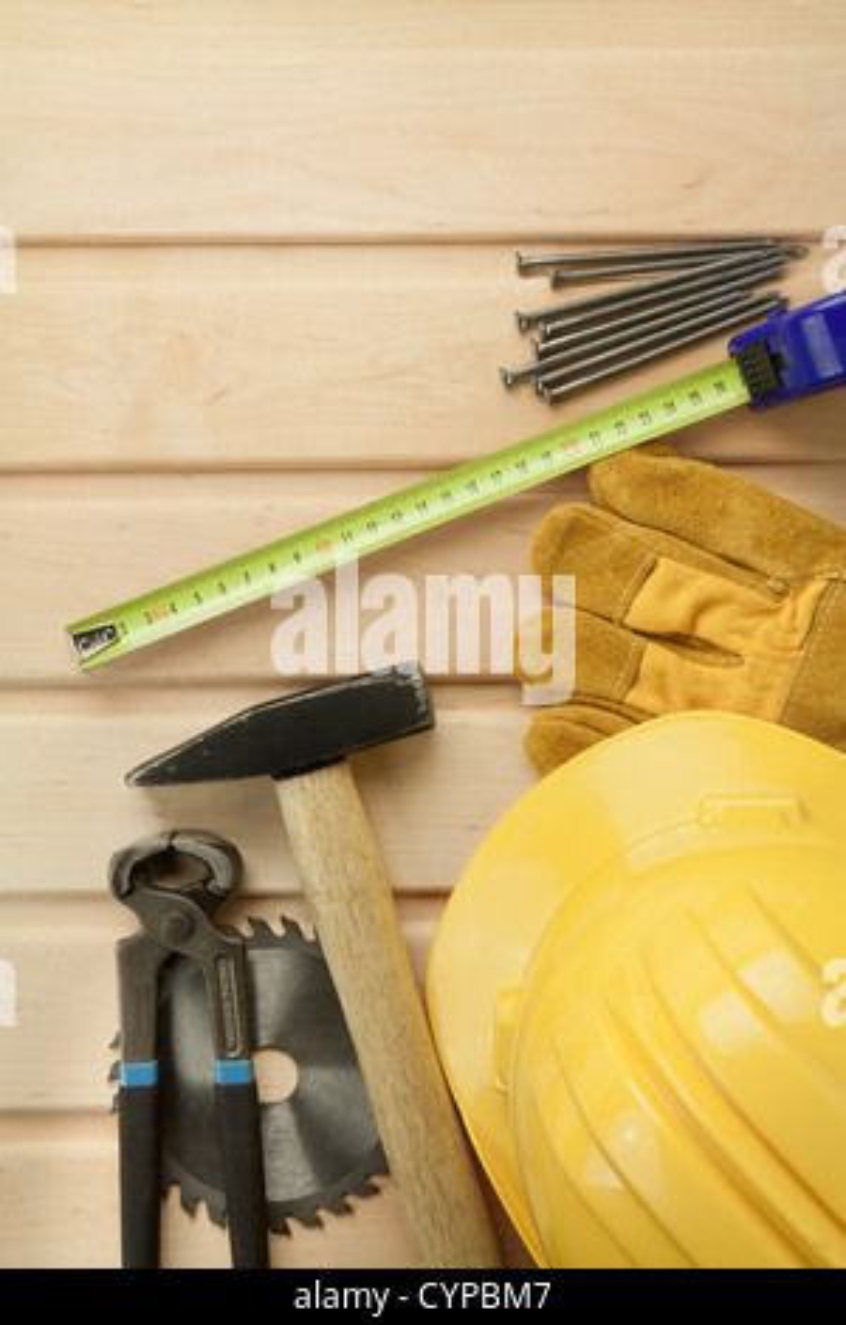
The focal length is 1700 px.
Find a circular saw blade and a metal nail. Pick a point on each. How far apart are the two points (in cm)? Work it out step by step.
Circular saw blade: pixel (294, 1123), depth: about 64.5 cm
Metal nail: pixel (633, 319), depth: about 63.2 cm
Offset across the image: about 32.9 cm
Depth offset = 64.5 - 63.2 = 1.3 cm
Distance = sqrt(offset across the image^2 + depth offset^2) = sqrt(32.9^2 + 1.3^2) = 32.9 cm
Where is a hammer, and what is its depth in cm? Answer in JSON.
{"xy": [359, 928], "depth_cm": 61.9}
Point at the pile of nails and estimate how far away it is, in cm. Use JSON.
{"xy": [641, 308], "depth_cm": 63.7}
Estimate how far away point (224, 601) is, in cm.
63.1
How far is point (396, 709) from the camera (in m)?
0.620
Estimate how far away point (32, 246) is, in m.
0.643
